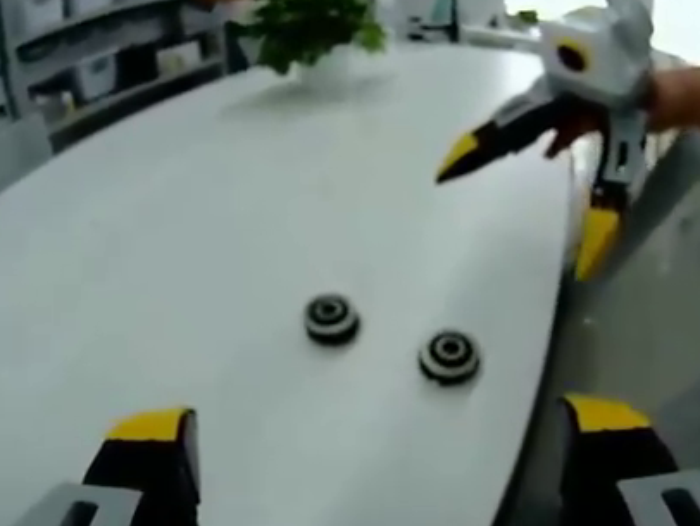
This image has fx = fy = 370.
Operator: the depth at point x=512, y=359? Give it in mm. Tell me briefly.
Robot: The distance between the lens and point x=512, y=359 is 253 millimetres.
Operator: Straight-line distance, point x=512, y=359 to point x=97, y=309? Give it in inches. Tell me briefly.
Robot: The direct distance between point x=512, y=359 and point x=97, y=309 works out to 15.7 inches.
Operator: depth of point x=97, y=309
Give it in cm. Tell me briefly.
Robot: The distance between the lens and point x=97, y=309 is 32.0 centimetres.
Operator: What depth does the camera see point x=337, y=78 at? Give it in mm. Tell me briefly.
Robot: Looking through the camera, point x=337, y=78 is about 825 millimetres away.
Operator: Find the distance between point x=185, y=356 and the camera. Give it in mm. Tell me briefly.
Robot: The depth of point x=185, y=356 is 277 millimetres.
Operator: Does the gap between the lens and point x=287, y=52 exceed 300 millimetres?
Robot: Yes.
